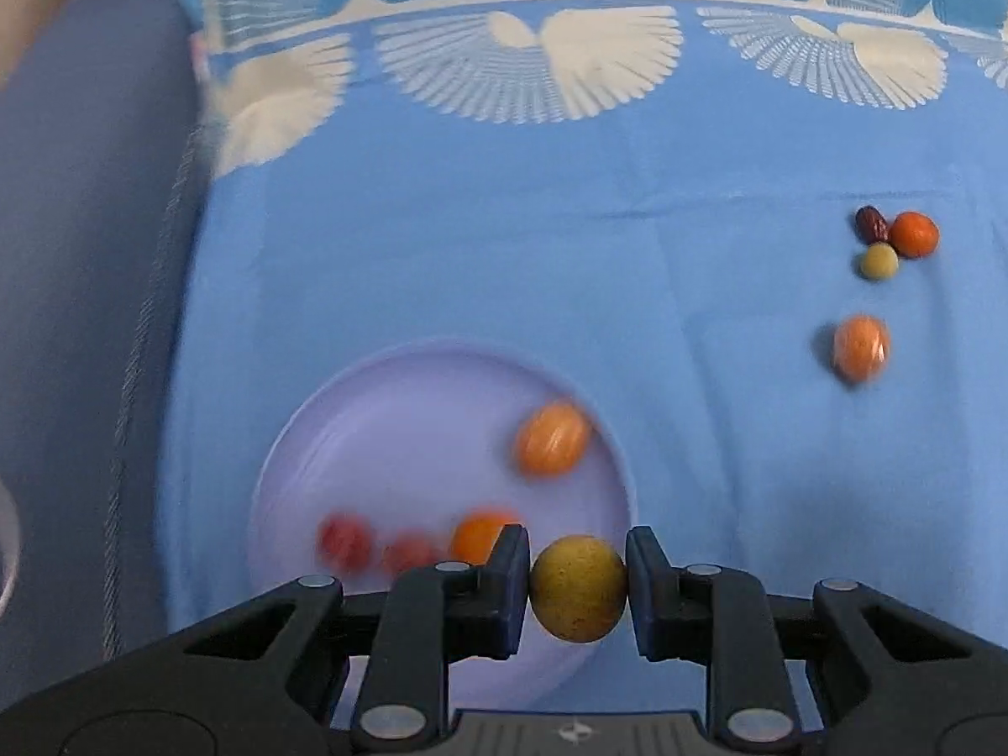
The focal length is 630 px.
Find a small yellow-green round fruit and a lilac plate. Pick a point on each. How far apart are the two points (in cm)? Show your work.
Small yellow-green round fruit: pixel (578, 580), depth ~ 12.5 cm
Lilac plate: pixel (405, 443), depth ~ 33.4 cm
Gap across the image ~ 9.7 cm
Depth gap = 33.4 - 12.5 = 20.9 cm
Total distance = sqrt(gap across the image**2 + depth gap**2) = sqrt(9.7**2 + 20.9**2) = 23.0 cm
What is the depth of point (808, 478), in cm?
33.5
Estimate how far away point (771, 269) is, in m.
0.402
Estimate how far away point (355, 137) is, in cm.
45.9
